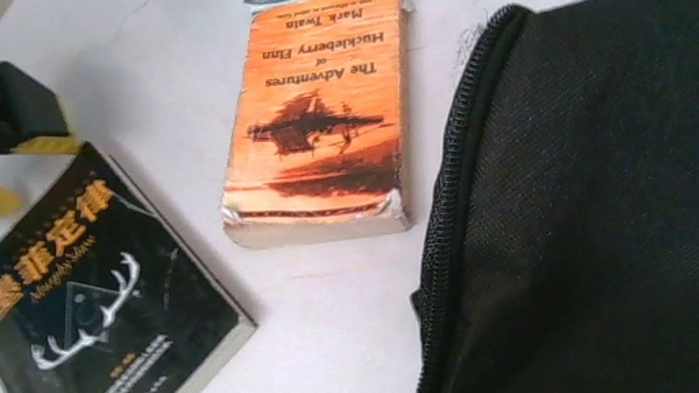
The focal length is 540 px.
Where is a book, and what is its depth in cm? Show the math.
Position in the image: (102, 322)
Edge pixels: (5, 391), (180, 237)
Size in pixels = sqrt((180 - 5)**2 + (391 - 237)**2) = 233 px
Real size ~ 14.7 cm
Distance = focal length * real size / size in pixels = 540 * 14.7 / 233 = 34.1 cm
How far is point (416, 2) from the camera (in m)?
0.363
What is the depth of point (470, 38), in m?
0.339
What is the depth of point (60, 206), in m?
0.378
